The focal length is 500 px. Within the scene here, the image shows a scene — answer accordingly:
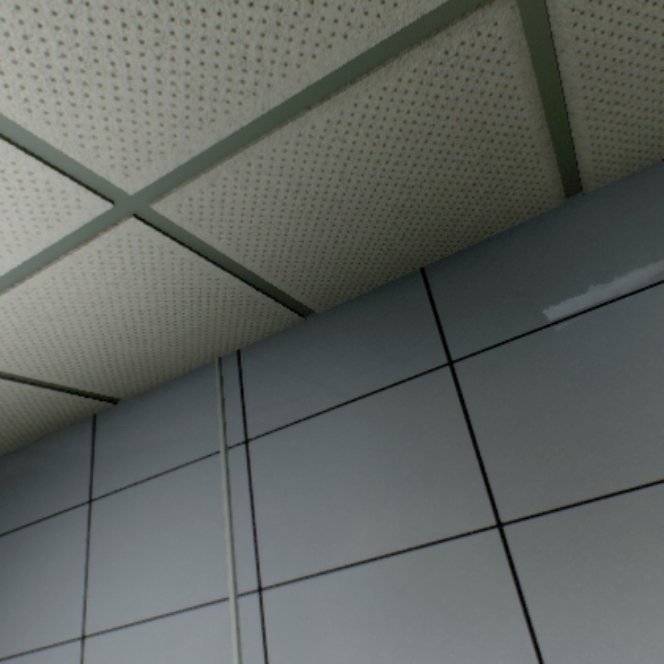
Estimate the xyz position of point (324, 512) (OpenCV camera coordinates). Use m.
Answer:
(-0.01, 0.57, 1.64)

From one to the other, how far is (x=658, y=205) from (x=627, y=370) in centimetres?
51

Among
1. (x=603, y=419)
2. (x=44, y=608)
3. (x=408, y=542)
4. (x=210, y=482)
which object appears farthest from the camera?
(x=44, y=608)

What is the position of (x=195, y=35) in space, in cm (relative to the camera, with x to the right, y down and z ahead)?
(-24, -54, 93)

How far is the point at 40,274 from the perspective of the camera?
147 cm

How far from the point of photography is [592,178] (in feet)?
4.72

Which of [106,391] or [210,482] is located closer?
[210,482]

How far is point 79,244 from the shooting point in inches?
55.3

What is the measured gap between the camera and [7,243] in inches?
52.9

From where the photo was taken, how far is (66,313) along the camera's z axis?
1.66m

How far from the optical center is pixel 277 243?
1.50 meters

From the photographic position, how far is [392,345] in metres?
1.70

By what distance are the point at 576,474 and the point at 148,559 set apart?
5.07ft

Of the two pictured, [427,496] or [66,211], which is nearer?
[66,211]

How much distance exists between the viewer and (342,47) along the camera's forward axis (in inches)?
38.6

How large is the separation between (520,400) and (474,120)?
778 millimetres

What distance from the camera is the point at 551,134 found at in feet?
4.18

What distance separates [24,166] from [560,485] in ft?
4.85

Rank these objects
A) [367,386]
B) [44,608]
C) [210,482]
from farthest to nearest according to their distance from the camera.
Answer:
[44,608] → [210,482] → [367,386]

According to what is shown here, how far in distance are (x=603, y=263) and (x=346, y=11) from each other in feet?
3.26

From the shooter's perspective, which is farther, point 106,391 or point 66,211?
point 106,391

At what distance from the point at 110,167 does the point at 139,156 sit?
2.8 inches

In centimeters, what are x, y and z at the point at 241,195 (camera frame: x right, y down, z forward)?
(-22, -35, 131)
